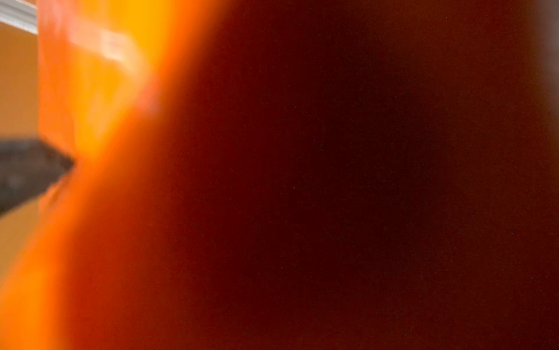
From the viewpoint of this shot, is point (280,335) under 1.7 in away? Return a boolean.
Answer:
True
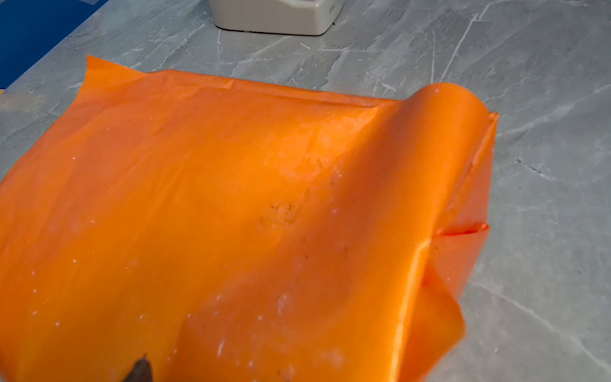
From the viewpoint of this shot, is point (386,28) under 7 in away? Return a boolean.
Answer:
False
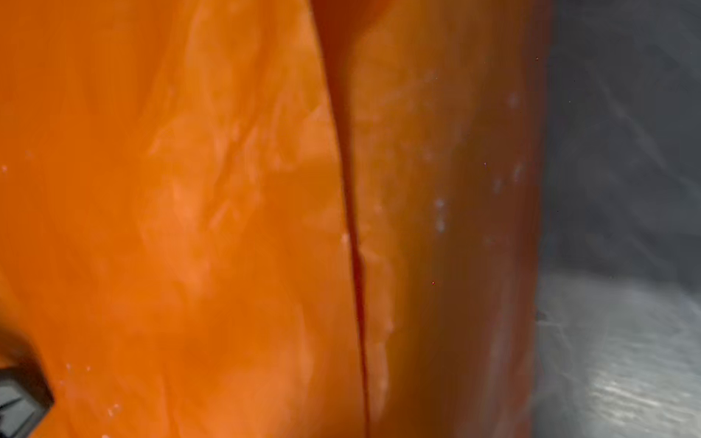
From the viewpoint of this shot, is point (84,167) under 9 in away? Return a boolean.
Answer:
True
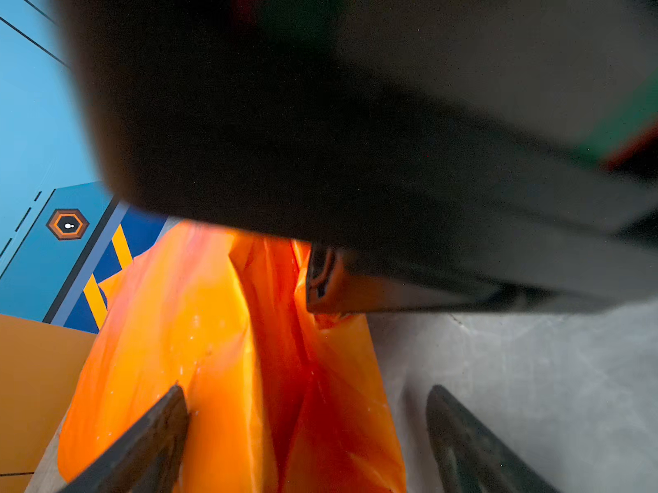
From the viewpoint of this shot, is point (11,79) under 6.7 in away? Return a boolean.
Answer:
False
